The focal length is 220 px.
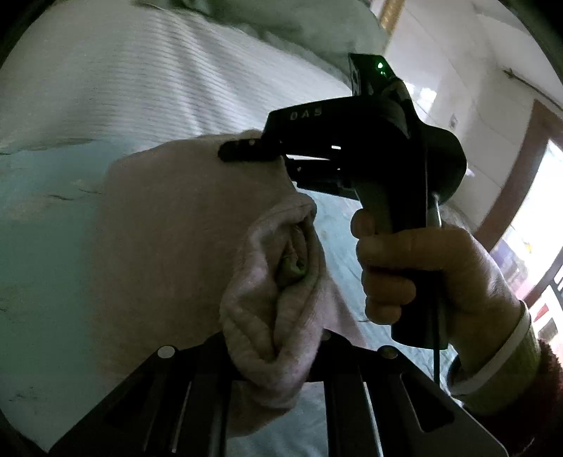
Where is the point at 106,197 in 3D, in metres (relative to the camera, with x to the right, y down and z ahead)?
(-0.150, -0.034, 0.146)

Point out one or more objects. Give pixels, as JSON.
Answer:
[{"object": "pale pink knit garment", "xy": [169, 229]}, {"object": "grey-green pillow", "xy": [299, 21]}, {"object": "doorway", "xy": [536, 202]}]

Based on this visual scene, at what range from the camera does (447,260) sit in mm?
80

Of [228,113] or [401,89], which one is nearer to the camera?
[401,89]

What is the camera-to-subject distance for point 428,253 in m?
0.084

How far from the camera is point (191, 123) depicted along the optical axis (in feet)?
1.210

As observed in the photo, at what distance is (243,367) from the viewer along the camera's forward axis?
0.213 ft

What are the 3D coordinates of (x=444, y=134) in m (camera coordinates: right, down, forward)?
(0.077, -0.047, 0.070)

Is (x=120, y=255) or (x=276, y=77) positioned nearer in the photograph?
(x=120, y=255)

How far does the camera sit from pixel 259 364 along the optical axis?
0.065 meters

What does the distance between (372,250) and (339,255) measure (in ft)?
0.750

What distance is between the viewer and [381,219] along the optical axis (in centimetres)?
10.5

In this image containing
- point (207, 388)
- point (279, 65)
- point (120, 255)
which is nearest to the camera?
point (207, 388)

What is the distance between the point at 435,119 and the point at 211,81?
4.104 ft

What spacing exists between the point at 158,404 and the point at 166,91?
446mm

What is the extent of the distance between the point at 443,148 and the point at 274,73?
1.473 ft

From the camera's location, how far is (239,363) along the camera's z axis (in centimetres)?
6.6

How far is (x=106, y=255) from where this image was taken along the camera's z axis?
0.413 feet
